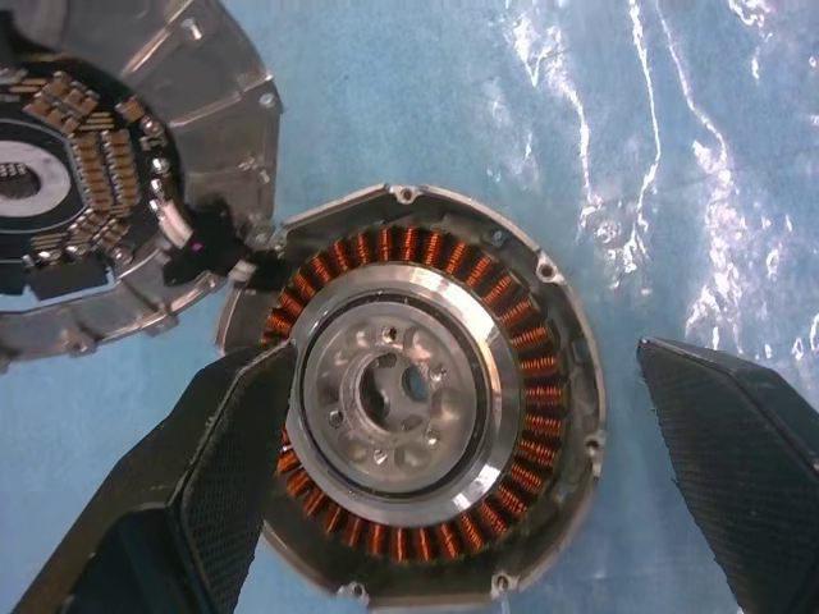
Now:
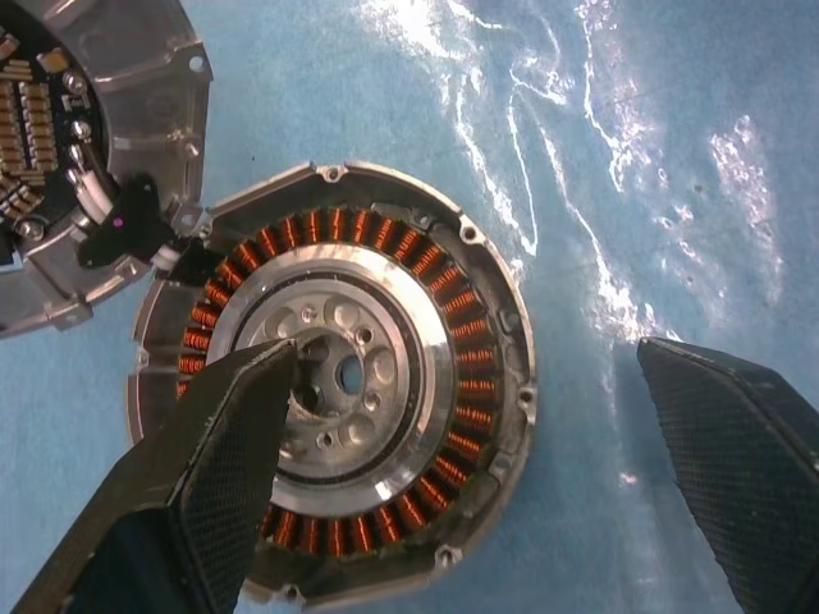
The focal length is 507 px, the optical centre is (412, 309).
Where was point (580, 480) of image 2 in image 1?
[641, 506]
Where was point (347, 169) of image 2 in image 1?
[421, 192]
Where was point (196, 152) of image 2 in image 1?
[268, 179]
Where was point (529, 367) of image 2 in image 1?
[598, 409]
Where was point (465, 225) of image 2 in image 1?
[542, 262]
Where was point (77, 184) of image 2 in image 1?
[158, 213]
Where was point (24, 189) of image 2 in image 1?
[113, 222]
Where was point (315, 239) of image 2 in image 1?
[387, 258]
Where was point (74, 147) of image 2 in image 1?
[155, 181]
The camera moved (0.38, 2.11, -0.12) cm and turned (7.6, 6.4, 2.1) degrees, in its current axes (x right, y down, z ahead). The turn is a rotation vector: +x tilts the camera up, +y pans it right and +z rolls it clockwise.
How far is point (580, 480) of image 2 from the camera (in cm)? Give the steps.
In image 1: (641, 506)
Lens distortion: small
With the camera's turn undone = (641, 506) rotated by (-7.6, -6.4, -2.1) degrees = (596, 569)
Shift in y = 569 - 480 = 89 px
Pixels from centre = 569 - 309 = 260 px
Depth = (focal length * move down - pixels from centre * move ahead) / shift = (507 * 2.11 - 260 * (-0.12)) / 89 = (1069.77 - (-31.2)) / 89 = 1100.97 / 89 = 12.4 cm
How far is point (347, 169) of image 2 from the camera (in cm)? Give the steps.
In image 1: (421, 192)
Lens distortion: small
With the camera's turn undone = (421, 192) rotated by (-7.6, -6.4, -2.1) degrees = (362, 262)
Shift in y = 262 - 169 = 93 px
Pixels from centre = 262 - 309 = -47 px
Depth = (focal length * move down - pixels from centre * move ahead) / shift = (507 * 2.11 - (-47) * (-0.12)) / 93 = (1069.77 - 5.64) / 93 = 1064.13 / 93 = 11.4 cm
